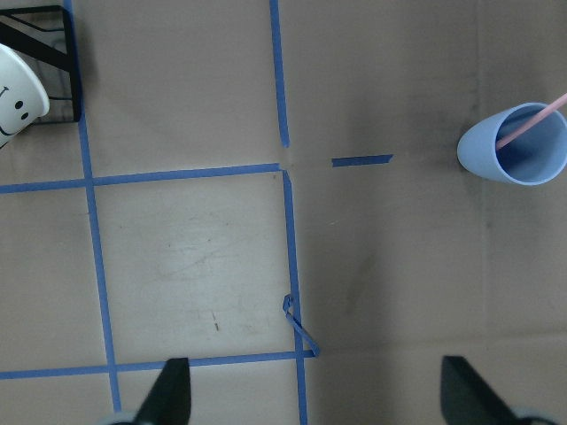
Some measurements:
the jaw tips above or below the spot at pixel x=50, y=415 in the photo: above
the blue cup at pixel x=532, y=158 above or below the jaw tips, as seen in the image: above
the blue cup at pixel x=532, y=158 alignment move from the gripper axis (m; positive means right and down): [0.25, -0.09]
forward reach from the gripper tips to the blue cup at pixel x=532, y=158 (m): 0.28
